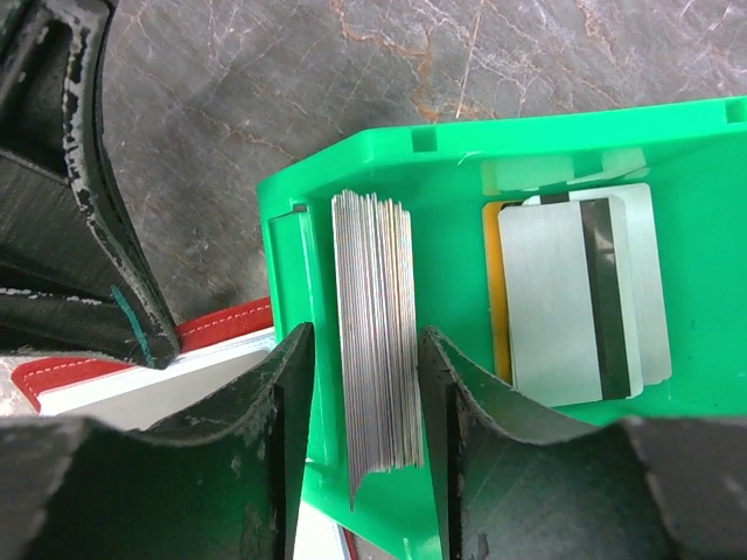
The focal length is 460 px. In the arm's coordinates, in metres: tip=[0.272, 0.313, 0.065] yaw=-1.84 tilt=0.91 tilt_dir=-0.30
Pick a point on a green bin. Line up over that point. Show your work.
Green bin: at (683, 166)
Spot straight below the gripper: (364, 335)
Gap right in the image ~ 0.122 m
Gap up in the image ~ 0.061 m
Image right, in the arm's axes = (cos(yaw), sin(yaw)) = (cos(-1.84), sin(-1.84)) = (-0.266, -0.964)
Image up, in the arm's axes = (-sin(yaw), cos(yaw)) = (0.964, -0.266)
Move = gap right * image right + gap up * image up = 0.122 * (-0.266, -0.964) + 0.061 * (0.964, -0.266) = (0.026, -0.134) m
New position = tip + move = (0.272, 0.313) + (0.026, -0.134) = (0.298, 0.179) m
Distance to move = sqrt(0.026**2 + (-0.134)**2) = 0.136 m
Lined up before the move (within 0.02 m)? 0.136 >= 0.02, so no
